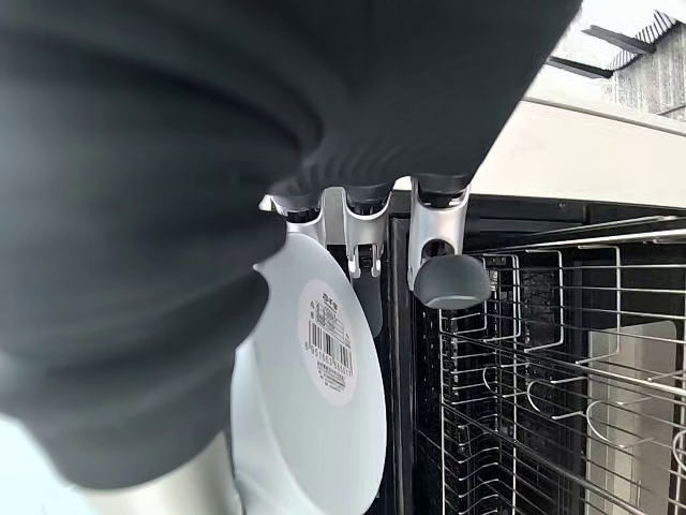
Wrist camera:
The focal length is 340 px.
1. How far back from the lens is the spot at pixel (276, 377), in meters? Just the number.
0.076
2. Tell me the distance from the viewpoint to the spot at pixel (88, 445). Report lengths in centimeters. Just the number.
5.5
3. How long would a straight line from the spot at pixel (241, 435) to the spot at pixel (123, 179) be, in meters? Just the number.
0.054
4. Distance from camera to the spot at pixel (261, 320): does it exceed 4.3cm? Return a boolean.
true
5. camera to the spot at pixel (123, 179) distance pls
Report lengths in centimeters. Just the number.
4.6
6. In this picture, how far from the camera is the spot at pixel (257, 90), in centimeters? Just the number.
4.9
